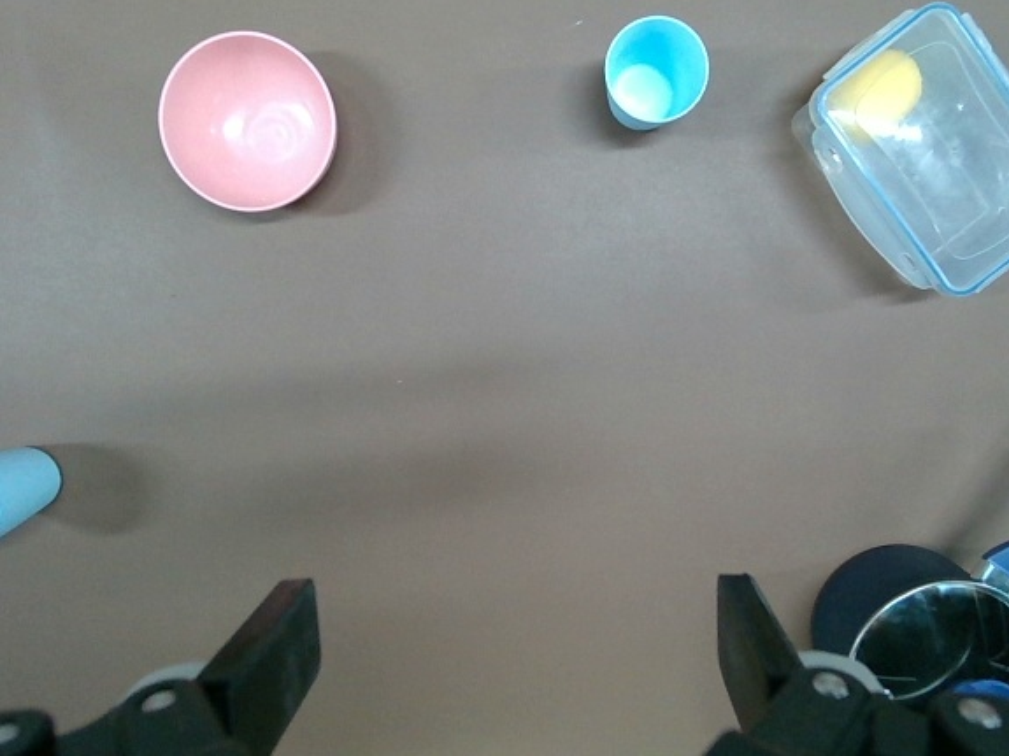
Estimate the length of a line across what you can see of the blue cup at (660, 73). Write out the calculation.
Real size ≈ 8.1 cm
Edge pixels: (606, 73), (708, 73)
Apparent size = 708 − 606 = 102 px
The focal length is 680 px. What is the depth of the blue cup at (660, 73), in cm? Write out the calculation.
Distance from the camera = focal length × real size ÷ apparent size = 680 × 8.1 ÷ 102 = 54.0 cm
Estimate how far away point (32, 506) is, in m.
0.553
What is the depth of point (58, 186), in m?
0.566
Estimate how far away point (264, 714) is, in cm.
12.2
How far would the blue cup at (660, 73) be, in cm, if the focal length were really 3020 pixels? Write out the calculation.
Distance from the camera = focal length × real size ÷ apparent size = 3020 × 8.1 ÷ 102 = 239.8 cm
